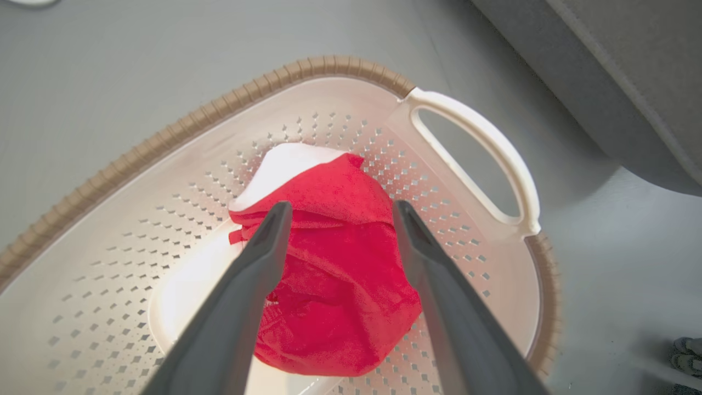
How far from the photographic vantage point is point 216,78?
31.5 centimetres

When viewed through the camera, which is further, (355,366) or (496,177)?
(496,177)

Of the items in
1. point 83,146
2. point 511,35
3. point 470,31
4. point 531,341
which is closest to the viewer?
point 531,341

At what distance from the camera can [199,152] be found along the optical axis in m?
0.178

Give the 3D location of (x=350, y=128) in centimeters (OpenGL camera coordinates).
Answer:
(-0.1, 5.1, -22.7)

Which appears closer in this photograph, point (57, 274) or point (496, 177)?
point (57, 274)

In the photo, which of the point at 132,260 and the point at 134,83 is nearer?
the point at 132,260

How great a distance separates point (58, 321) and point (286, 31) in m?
0.355

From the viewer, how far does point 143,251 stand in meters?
0.214

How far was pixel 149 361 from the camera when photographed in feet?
0.688

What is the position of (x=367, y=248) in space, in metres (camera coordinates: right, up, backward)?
(0.012, -0.045, -0.203)

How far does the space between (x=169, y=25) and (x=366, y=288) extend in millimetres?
380

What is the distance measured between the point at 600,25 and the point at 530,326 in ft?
0.899

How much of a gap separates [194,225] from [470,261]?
9.55 inches

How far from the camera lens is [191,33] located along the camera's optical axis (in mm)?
321

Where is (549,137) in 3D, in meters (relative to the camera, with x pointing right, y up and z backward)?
(0.271, 0.071, -0.363)

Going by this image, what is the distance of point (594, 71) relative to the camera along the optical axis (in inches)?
10.49

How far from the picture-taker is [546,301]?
0.155 metres

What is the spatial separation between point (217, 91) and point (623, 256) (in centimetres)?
56.3

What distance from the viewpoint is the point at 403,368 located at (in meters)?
0.200

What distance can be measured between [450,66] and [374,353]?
14.12 inches

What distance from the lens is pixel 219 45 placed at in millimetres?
324

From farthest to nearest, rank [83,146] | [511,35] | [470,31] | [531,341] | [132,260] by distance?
[470,31]
[511,35]
[83,146]
[132,260]
[531,341]
